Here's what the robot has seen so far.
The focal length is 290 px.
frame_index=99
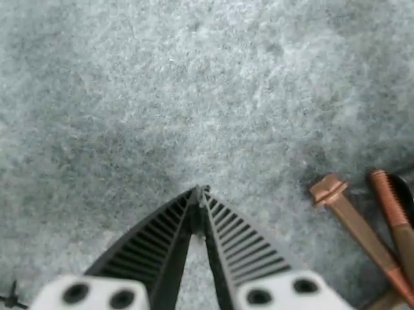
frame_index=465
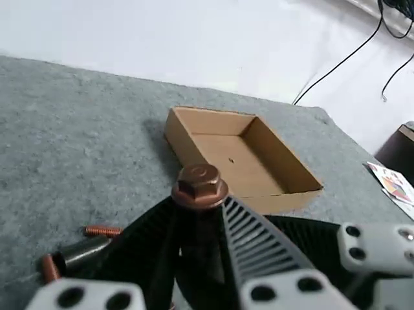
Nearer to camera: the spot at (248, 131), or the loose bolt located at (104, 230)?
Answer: The nearer one is the loose bolt located at (104, 230).
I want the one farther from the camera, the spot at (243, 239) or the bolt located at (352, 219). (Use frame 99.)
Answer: The more distant is the bolt located at (352, 219).
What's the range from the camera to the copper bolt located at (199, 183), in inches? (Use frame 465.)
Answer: It's about 4.2 inches away.
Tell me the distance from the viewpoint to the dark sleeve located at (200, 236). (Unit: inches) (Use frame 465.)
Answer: I'd say 4.4 inches.
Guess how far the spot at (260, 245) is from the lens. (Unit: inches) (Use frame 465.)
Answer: It's about 3.5 inches away.
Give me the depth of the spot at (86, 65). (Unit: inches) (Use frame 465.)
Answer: About 17.3 inches from the camera.
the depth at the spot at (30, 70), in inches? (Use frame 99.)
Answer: It's roughly 7.0 inches from the lens.
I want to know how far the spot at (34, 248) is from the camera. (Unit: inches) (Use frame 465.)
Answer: The camera is 8.1 inches from the spot at (34, 248).
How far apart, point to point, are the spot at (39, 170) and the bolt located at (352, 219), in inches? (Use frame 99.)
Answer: About 6.7 inches apart.
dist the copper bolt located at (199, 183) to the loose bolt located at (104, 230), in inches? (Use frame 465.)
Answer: About 6.1 inches.
